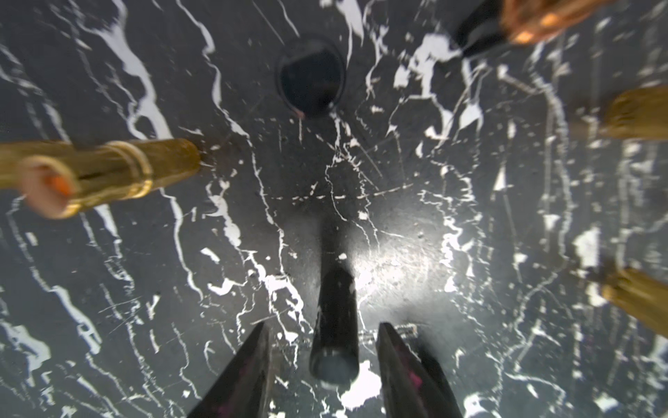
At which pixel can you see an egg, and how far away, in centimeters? Can't see any egg
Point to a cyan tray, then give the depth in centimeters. Cyan tray not visible
